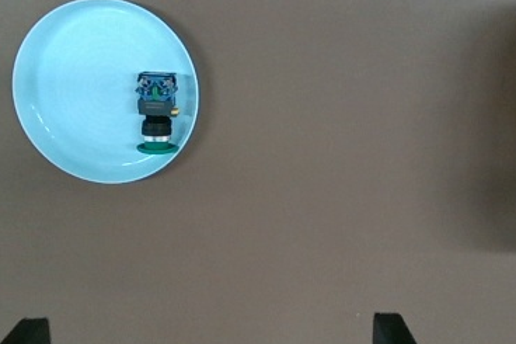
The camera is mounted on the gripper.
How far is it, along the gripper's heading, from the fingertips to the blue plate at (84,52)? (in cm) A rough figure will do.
38 cm.
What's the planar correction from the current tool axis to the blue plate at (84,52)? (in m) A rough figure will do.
0.15 m to the left and 0.09 m up.
